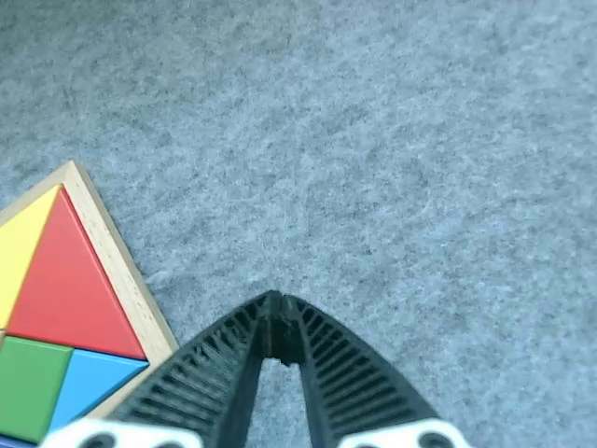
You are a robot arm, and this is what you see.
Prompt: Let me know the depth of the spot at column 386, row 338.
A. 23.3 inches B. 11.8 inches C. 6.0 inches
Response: C.

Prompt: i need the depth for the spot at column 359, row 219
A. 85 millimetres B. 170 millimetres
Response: B.

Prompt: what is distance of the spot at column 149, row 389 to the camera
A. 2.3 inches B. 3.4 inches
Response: B.

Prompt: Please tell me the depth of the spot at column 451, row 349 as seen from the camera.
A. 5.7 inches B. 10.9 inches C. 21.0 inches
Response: A.

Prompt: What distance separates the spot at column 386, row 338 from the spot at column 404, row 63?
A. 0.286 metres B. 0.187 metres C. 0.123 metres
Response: C.

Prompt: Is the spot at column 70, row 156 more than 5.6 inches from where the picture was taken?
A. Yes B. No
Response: A.

